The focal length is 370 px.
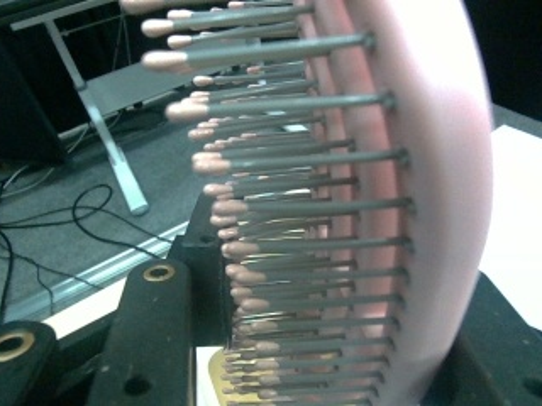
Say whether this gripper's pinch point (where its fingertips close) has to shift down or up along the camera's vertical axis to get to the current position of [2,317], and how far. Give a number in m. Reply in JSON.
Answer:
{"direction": "down", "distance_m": 0.345}

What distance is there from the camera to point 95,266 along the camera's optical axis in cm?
120.8

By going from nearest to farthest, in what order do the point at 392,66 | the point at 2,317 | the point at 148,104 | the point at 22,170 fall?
the point at 392,66
the point at 2,317
the point at 22,170
the point at 148,104

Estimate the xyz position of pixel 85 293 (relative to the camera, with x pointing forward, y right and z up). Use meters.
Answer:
(1.127, -0.585, -0.286)

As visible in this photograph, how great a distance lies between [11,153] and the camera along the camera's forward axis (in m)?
1.478

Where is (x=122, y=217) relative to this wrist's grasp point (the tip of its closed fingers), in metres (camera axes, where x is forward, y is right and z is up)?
(1.259, -0.569, -0.047)

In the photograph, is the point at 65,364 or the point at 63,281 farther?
the point at 63,281

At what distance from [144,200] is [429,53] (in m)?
1.428

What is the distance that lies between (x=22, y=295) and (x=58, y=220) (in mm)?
342

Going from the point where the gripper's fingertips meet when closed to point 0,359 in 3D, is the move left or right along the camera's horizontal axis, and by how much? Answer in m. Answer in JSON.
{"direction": "left", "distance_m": 0.046}

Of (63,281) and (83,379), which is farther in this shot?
(63,281)

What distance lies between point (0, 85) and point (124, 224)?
0.653 meters

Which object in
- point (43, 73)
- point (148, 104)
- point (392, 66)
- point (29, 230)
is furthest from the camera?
point (148, 104)

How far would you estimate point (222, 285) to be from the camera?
0.277 ft

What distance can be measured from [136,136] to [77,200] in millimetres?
469

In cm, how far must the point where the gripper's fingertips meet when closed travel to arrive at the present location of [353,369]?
5.0

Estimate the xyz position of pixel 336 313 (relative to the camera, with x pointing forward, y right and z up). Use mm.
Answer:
(68, 12, -20)

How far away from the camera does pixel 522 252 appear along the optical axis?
0.346m

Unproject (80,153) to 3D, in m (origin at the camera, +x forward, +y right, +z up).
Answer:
(1.732, -0.924, 0.242)

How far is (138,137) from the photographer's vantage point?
1.771 m

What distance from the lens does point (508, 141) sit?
0.457 m

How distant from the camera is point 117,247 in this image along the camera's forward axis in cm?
126.1

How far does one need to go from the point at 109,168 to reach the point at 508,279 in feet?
5.265

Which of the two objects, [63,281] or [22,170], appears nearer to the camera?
[63,281]

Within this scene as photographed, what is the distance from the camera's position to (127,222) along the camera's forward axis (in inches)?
53.11

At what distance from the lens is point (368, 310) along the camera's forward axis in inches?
2.56

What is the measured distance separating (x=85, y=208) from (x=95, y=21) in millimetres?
759
